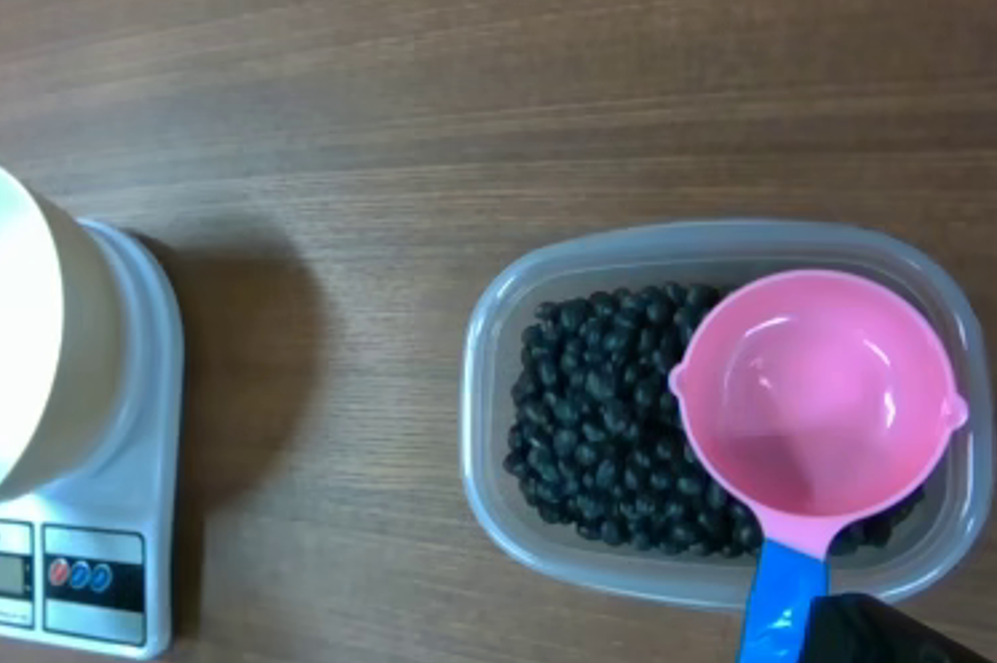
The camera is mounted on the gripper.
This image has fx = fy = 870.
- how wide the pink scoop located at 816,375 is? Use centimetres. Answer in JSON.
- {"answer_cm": 7.4}
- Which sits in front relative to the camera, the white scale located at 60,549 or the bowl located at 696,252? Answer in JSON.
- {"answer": "bowl"}
